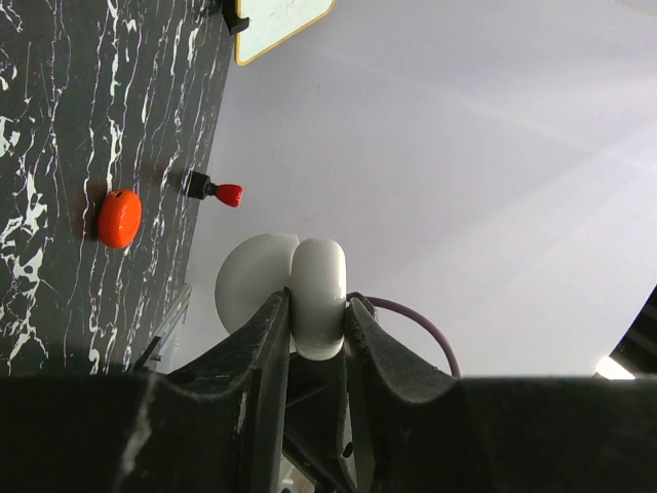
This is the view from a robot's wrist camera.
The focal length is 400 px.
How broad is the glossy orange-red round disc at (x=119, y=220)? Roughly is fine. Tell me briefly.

About 4cm.

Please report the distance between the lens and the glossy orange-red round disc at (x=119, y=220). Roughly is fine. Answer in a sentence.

It's 31cm away.

